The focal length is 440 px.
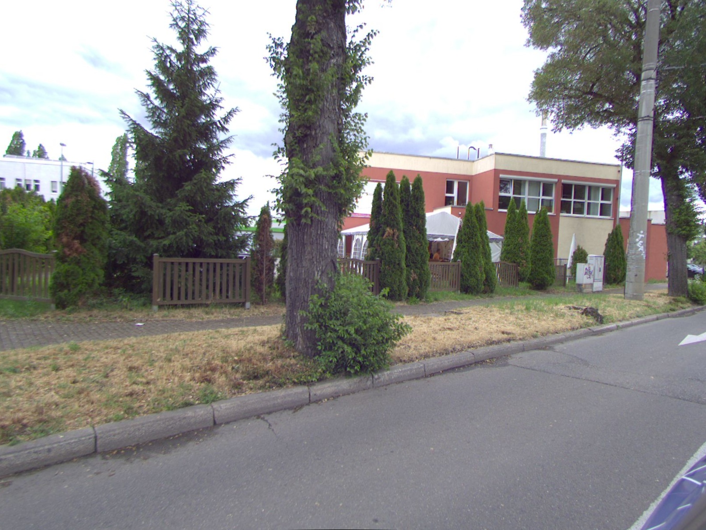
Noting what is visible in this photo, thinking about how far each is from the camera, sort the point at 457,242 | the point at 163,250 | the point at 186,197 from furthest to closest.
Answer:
the point at 457,242
the point at 186,197
the point at 163,250

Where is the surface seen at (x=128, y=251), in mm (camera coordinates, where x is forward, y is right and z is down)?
(9449, -4902, -277)

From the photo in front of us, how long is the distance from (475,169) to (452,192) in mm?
1997

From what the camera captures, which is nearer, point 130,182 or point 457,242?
point 130,182

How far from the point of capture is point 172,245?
9328mm

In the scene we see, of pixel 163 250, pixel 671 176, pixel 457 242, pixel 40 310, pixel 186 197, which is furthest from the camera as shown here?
pixel 671 176

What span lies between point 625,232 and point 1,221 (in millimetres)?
27249

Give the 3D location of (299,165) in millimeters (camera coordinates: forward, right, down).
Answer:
(4988, -615, -1089)

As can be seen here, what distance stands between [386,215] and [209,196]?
190 inches

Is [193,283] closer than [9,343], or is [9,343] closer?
[9,343]

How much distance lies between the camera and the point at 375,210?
12.6 meters

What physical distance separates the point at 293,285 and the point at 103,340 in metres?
3.06

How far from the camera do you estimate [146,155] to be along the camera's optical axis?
10.2 meters

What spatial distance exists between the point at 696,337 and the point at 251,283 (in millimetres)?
9819

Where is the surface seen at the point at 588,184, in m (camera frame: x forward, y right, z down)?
(26.72, 14.21, -4.70)

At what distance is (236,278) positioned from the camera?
1052 cm

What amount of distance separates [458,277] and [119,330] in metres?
10.5

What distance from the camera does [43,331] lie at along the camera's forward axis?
6.70 m

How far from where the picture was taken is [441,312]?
10.7 metres

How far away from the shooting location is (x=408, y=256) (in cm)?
1267

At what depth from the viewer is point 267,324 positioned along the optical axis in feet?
23.9

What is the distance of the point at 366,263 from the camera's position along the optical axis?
11845 mm

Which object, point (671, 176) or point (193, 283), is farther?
point (671, 176)
